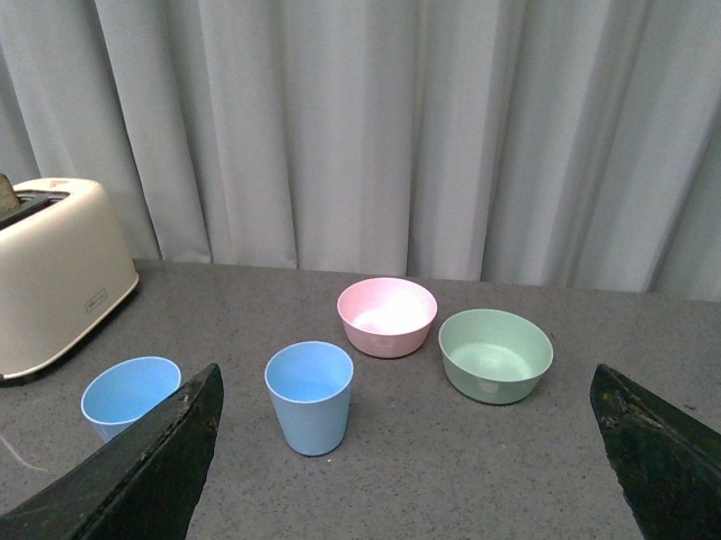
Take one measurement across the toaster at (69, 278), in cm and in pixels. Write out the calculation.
Actual size ≈ 21.5 cm
Edges: (69, 179), (69, 348)
Size in pixels = 348 − 179 = 169 px
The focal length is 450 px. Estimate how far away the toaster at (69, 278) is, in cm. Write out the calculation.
Depth = focal length × actual size / size in pixels = 450 × 21.5 / 169 = 57.2 cm
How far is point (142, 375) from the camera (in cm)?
39.7
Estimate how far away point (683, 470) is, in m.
0.07
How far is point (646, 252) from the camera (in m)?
0.63
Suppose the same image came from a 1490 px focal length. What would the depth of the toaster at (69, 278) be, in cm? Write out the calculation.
Depth = focal length × actual size / size in pixels = 1490 × 21.5 / 169 = 189.6 cm
